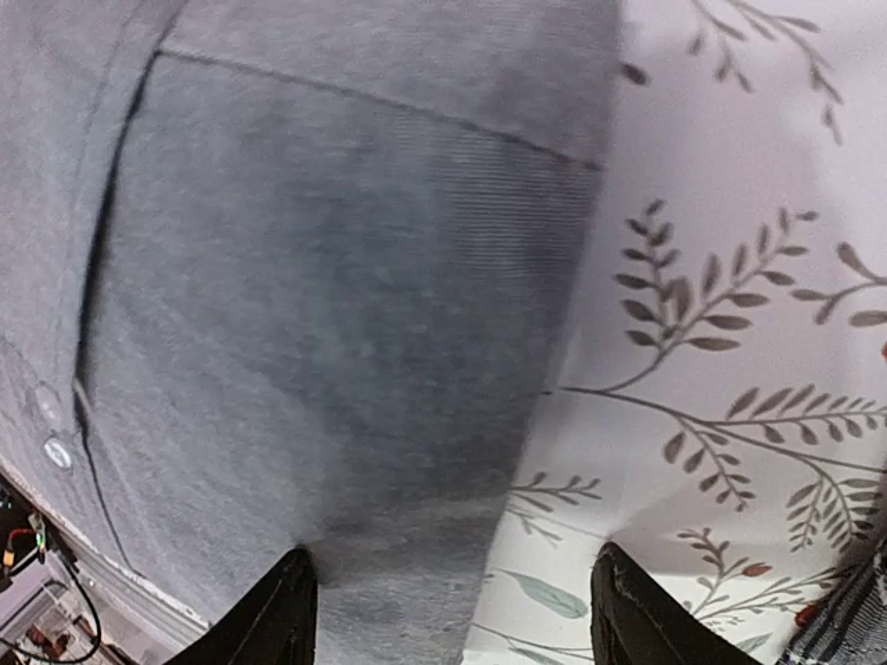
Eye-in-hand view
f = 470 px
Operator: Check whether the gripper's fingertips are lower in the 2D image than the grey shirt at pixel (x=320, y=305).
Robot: Yes
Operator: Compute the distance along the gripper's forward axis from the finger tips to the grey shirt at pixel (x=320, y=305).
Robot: 1.5 centimeters
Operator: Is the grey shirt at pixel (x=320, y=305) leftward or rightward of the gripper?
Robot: Left
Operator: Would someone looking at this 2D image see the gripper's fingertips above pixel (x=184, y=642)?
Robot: Yes
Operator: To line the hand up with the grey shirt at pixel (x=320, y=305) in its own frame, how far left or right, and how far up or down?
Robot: Left by 2.4 centimeters, then up by 5.5 centimeters
